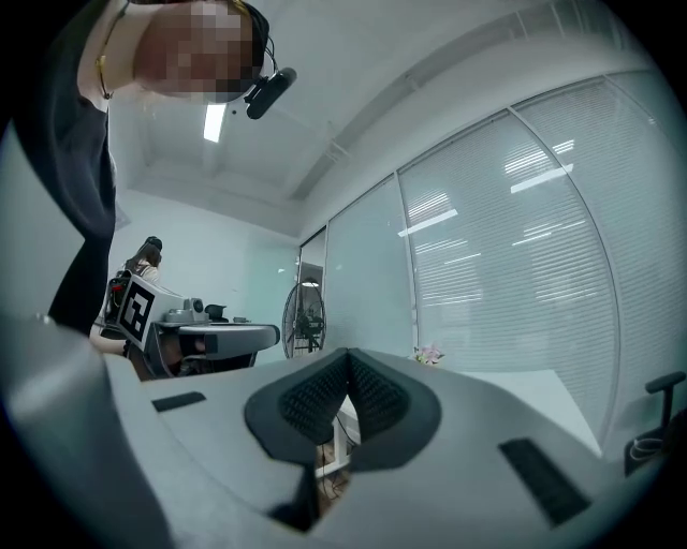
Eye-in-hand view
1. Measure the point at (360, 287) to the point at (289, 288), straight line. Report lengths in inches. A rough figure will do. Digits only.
57
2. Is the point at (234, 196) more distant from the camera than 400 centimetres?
no
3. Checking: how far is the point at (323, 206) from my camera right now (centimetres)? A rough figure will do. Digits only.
219
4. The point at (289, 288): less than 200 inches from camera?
yes
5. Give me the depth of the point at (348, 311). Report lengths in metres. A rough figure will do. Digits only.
1.40
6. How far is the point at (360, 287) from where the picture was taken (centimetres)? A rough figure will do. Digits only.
134
